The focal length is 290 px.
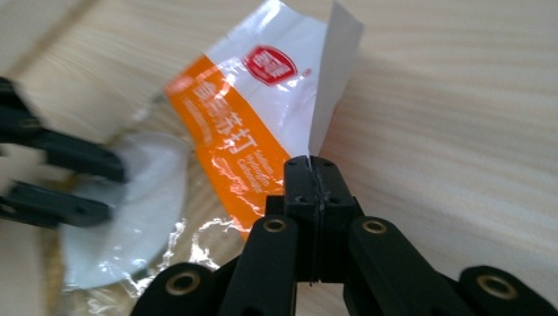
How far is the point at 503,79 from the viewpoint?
0.130 meters

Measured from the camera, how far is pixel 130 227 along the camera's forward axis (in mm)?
137

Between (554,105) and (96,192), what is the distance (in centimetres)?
22.3

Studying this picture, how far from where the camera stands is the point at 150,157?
0.520 feet

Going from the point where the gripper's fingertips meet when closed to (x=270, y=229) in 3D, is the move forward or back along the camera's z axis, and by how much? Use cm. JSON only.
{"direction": "back", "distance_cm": 4.2}

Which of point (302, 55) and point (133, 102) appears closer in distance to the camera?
point (302, 55)

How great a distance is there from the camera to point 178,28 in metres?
0.236

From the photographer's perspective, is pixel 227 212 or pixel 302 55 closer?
pixel 227 212

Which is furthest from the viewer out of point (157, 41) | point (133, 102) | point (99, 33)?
point (99, 33)

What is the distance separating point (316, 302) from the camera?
115 mm

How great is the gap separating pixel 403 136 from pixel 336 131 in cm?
3.2

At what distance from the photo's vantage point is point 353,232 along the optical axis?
0.069 metres

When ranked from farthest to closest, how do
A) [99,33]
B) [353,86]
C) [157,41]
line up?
[99,33] > [157,41] > [353,86]

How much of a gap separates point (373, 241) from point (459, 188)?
0.246ft

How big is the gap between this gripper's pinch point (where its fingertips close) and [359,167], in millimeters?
38

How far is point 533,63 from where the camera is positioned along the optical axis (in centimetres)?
12.9

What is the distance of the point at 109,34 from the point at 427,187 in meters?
0.299

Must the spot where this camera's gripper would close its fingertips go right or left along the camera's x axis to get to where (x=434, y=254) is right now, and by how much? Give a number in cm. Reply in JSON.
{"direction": "right", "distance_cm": 5.2}

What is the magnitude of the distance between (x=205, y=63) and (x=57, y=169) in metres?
0.136

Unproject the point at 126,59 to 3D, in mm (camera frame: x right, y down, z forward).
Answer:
(-129, -83, 242)

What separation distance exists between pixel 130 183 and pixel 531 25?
21.6cm

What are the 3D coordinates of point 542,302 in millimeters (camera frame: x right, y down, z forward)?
(46, 25, 49)

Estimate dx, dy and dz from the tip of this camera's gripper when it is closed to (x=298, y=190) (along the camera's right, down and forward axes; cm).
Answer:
(-0.3, 0.3, -2.9)

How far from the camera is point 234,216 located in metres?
0.125

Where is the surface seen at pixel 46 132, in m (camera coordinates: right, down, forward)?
(-0.114, -0.013, 0.140)

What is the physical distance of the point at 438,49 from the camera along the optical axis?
149mm
